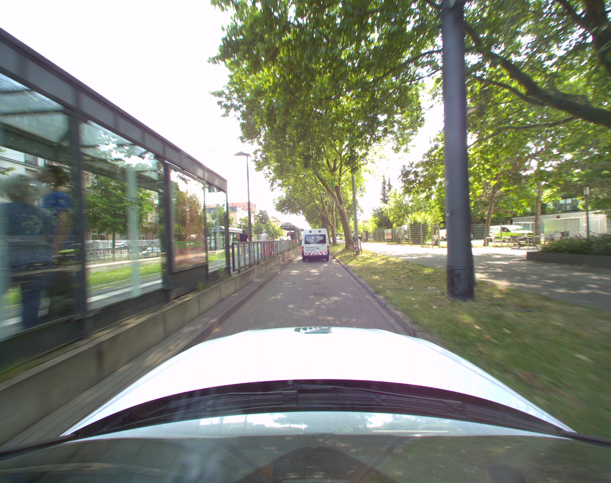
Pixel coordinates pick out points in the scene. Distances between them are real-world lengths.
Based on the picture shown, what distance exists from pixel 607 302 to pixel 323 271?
8.32 meters

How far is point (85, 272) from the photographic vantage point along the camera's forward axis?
2.52 metres

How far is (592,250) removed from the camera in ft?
22.8

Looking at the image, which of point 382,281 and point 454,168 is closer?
point 454,168

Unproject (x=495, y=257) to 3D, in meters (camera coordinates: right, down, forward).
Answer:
(8.25, 0.76, 10.17)

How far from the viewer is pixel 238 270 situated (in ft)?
24.6

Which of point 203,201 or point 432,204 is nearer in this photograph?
point 203,201

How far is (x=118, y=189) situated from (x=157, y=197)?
30457 millimetres

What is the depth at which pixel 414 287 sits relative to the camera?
6233 mm

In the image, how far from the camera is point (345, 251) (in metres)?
20.7

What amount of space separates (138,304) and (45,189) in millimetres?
1678

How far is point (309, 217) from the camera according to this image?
5824 centimetres

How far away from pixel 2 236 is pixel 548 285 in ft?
29.3

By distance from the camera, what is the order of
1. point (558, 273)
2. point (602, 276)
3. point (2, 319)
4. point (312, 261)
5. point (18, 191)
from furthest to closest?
1. point (312, 261)
2. point (558, 273)
3. point (602, 276)
4. point (18, 191)
5. point (2, 319)

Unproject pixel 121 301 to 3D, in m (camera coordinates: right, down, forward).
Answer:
(-2.41, 0.77, 2.94)

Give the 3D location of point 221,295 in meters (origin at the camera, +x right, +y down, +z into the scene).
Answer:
(-2.08, 1.28, 5.37)

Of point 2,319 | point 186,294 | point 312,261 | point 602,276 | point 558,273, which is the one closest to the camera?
point 2,319

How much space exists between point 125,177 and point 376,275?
7.92m

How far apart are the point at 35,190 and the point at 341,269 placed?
10.3m

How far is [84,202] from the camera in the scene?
249 cm

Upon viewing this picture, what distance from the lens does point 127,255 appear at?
100 feet

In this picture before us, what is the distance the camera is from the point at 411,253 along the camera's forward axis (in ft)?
49.7

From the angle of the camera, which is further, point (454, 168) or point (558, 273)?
point (558, 273)
